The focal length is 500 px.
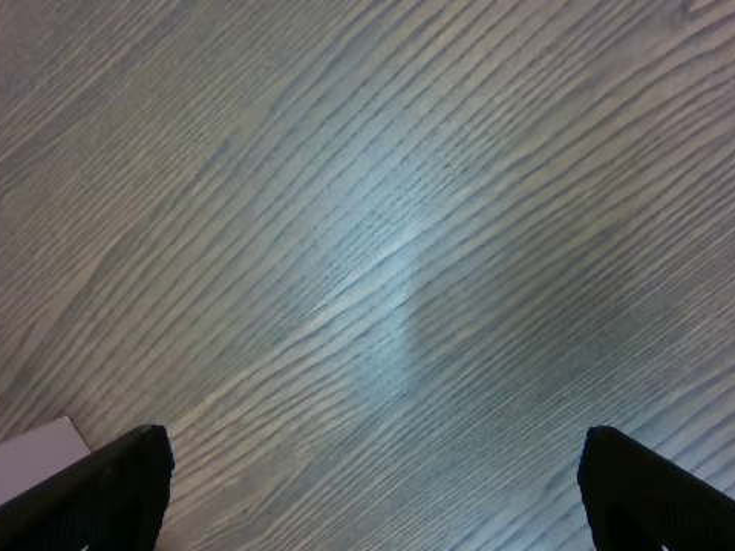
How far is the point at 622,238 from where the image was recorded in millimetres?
277

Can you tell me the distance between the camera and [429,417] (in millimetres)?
302

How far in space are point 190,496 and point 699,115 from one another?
0.387 metres

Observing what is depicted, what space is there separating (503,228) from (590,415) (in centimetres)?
11.9

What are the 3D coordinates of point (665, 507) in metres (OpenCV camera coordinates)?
(0.041, 0.032, 0.067)

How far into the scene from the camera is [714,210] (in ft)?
0.881

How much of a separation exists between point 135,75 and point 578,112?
0.278 meters

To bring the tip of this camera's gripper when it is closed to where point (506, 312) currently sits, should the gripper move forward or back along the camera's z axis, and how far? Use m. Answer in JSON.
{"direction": "forward", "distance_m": 0.196}

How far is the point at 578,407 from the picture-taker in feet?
0.940

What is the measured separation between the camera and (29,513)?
6.2cm

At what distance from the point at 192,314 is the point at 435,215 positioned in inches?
6.70

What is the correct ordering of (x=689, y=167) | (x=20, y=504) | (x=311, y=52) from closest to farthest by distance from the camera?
(x=20, y=504) < (x=689, y=167) < (x=311, y=52)

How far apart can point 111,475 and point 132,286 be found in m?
0.283

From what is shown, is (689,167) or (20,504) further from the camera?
(689,167)

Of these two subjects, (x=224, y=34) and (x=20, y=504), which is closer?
(x=20, y=504)

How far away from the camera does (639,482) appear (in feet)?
0.240

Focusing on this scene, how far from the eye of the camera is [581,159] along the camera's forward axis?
279 mm

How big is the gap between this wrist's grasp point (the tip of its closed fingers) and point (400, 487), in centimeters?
23.4

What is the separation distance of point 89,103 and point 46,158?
0.163 ft

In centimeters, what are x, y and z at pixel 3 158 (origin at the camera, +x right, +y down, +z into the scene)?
(-25.5, -8.2, 34.5)

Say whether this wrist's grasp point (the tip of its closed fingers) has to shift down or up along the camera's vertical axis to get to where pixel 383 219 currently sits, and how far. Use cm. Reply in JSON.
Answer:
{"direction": "up", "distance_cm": 6.8}

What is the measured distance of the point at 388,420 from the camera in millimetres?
307

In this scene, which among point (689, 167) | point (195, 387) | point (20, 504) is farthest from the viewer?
point (195, 387)

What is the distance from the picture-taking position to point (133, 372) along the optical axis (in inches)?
13.23

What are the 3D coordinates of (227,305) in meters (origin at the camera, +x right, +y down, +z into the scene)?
(-0.090, 0.019, 0.321)

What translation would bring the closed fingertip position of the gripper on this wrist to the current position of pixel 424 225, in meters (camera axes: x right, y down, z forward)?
(0.034, -0.064, 0.202)
